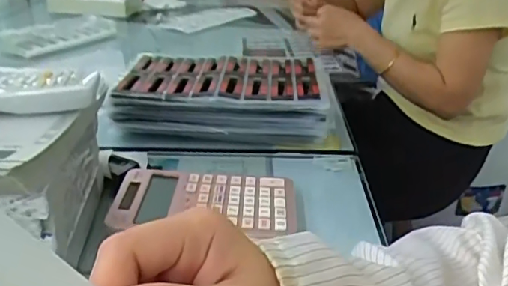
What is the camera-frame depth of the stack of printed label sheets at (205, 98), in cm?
75.6
